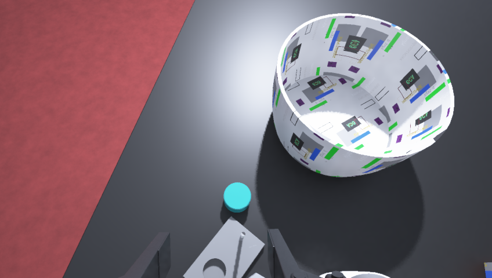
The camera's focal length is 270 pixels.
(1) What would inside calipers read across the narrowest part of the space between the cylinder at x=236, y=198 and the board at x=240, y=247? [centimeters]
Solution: approx. 0.6 cm
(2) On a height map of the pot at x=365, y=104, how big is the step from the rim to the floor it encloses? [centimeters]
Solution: approx. 10.4 cm
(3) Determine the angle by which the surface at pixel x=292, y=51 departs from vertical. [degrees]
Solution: approx. 3°
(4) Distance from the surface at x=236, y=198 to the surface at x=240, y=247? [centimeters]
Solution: approx. 5.5 cm
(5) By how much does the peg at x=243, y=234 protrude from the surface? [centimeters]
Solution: approx. 5.5 cm
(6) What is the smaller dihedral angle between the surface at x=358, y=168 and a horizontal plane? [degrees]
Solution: approx. 86°
